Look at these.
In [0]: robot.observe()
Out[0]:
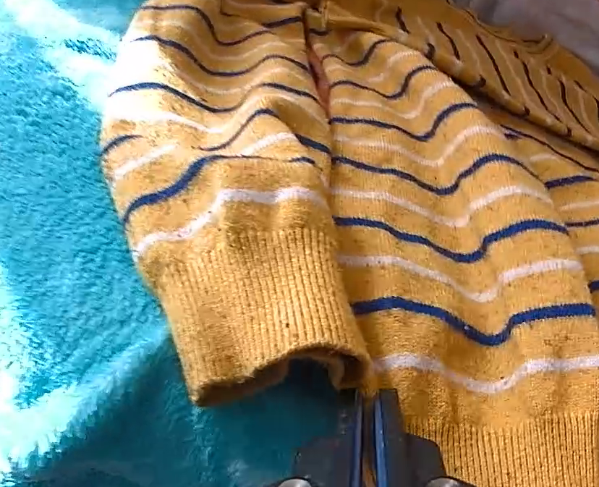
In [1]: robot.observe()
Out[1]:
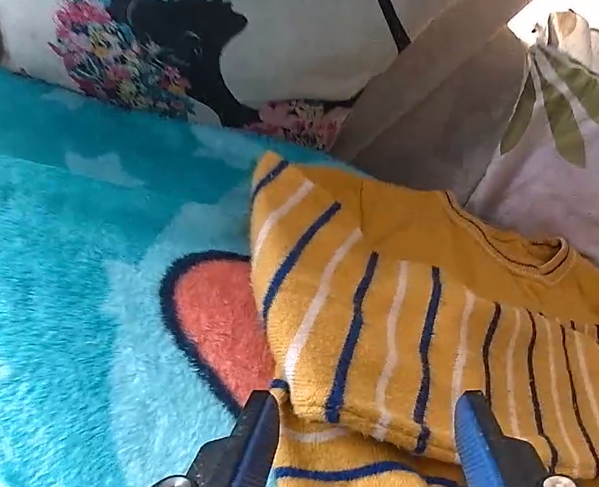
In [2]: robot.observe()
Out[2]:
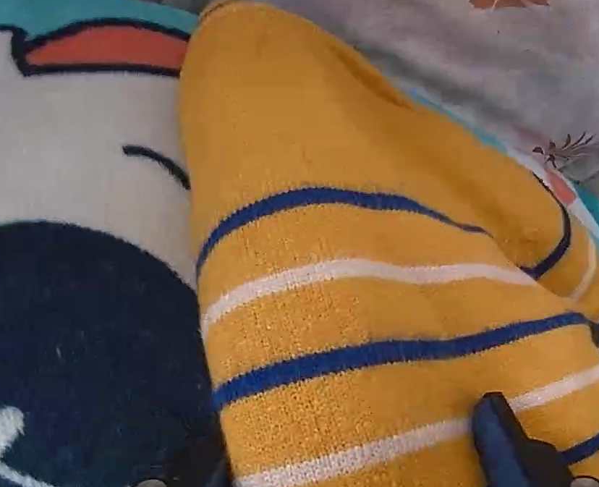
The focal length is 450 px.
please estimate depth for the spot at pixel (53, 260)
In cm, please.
12.6
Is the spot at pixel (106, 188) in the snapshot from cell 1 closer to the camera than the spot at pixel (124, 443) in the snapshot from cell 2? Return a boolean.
False
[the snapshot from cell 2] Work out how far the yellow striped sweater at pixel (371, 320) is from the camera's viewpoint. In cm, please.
10.1
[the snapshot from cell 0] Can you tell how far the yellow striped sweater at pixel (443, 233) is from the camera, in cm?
18.1
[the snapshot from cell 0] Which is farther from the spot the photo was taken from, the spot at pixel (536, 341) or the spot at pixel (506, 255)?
spot at pixel (506, 255)
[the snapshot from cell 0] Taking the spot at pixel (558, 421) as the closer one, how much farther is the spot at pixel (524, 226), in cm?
5.2
